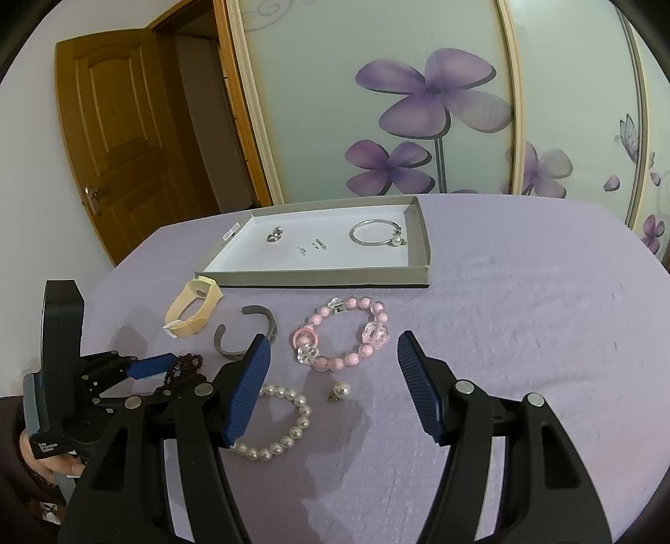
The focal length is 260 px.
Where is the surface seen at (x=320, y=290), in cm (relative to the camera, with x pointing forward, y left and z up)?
(28.2, 1.6, -2.0)

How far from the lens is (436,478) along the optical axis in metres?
0.11

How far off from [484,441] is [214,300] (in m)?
0.29

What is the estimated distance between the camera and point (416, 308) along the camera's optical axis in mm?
236

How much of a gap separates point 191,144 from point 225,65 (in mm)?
1259

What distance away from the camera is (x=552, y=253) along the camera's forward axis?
0.25 m

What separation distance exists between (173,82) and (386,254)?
2030mm

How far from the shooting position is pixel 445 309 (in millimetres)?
227

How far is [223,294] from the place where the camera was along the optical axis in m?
0.31

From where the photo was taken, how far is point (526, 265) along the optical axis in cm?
24.8

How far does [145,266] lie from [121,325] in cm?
18.0

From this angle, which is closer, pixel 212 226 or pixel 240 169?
pixel 212 226

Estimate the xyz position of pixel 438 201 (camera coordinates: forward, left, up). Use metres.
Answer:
(0.420, -0.183, 0.126)

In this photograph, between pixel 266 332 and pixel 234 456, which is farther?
pixel 266 332

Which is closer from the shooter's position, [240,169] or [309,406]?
[309,406]

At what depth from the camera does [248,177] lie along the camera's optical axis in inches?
101.54

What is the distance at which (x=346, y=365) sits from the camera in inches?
7.72

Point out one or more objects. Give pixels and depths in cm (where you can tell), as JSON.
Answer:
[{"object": "pink bead bracelet", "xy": [344, 339]}, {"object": "white pearl bracelet", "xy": [281, 423]}, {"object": "loose pearl earring", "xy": [340, 391], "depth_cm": 17.4}]
